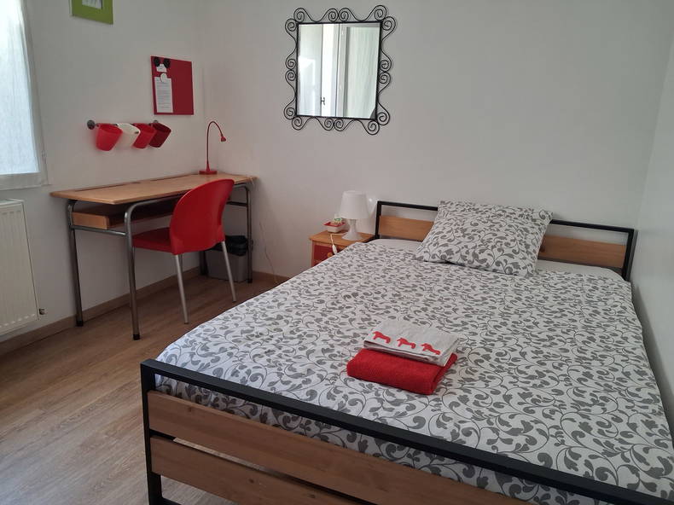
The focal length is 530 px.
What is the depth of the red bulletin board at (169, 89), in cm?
342.8
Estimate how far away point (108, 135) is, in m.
2.871
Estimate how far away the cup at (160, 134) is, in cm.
329.1
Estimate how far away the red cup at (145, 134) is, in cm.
317.0
